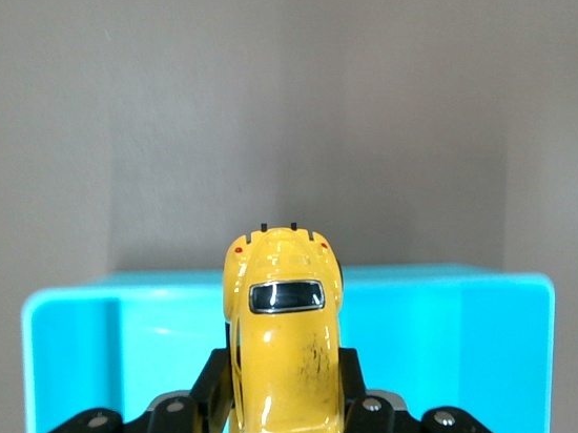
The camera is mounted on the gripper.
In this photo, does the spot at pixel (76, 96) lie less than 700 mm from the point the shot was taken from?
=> Yep
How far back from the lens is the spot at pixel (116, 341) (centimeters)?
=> 32.4 cm
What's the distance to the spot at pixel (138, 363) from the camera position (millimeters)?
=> 330 mm
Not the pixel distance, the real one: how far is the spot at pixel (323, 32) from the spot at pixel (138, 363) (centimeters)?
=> 30.7 cm
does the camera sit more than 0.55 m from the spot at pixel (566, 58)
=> Nope
